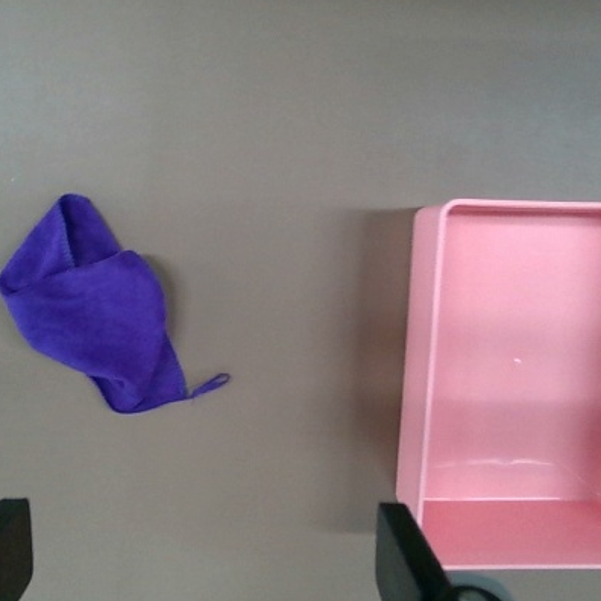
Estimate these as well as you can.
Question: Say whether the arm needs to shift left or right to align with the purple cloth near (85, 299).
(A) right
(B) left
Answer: B

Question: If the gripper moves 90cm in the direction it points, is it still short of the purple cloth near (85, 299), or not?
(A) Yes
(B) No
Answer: B

